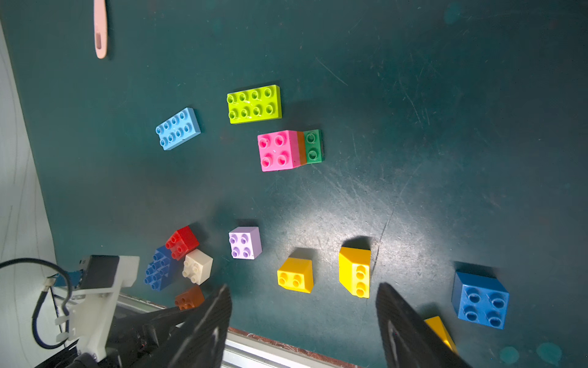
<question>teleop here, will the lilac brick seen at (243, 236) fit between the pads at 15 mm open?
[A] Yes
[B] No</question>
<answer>B</answer>
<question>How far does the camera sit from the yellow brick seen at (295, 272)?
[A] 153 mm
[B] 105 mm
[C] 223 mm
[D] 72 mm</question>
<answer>C</answer>
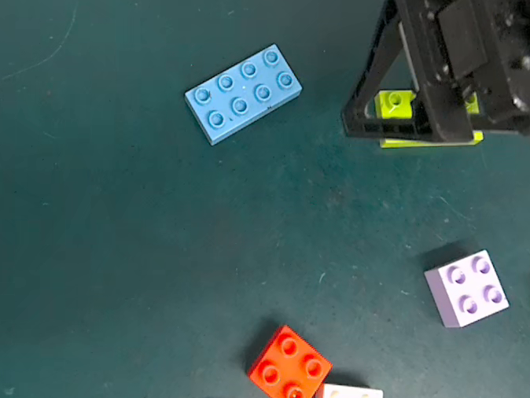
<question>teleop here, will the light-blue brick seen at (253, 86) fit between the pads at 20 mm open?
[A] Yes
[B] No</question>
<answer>B</answer>
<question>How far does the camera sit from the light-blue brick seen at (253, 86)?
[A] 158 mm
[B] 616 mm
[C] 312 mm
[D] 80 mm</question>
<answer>C</answer>
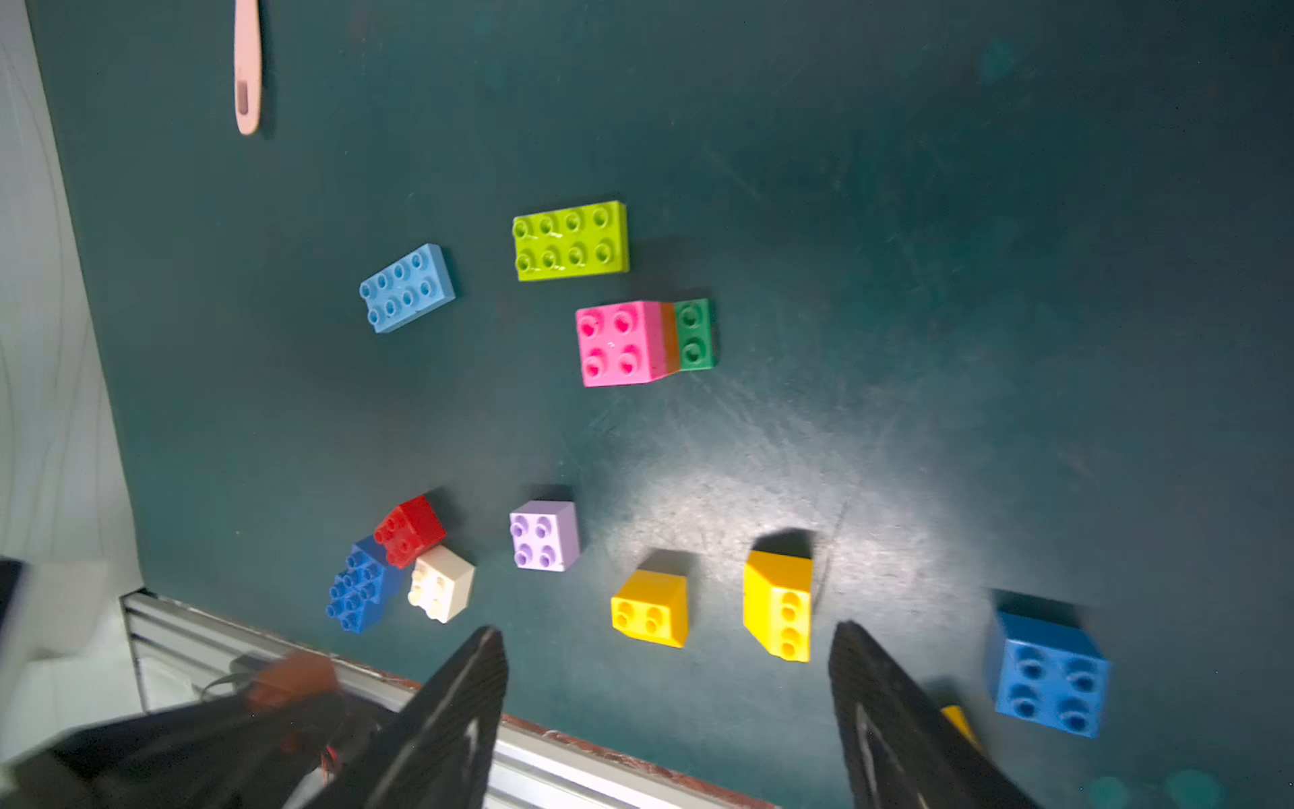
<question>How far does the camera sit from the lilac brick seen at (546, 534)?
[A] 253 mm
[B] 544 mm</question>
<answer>A</answer>
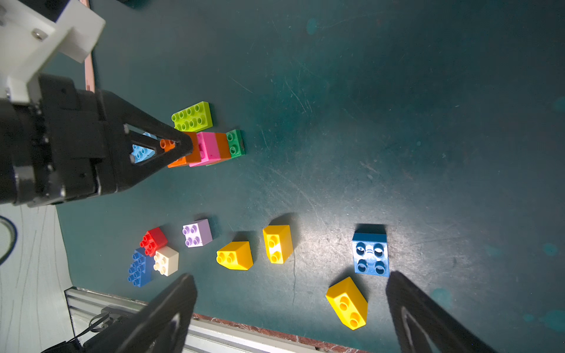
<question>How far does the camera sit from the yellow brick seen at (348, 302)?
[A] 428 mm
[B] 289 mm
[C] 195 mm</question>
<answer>C</answer>
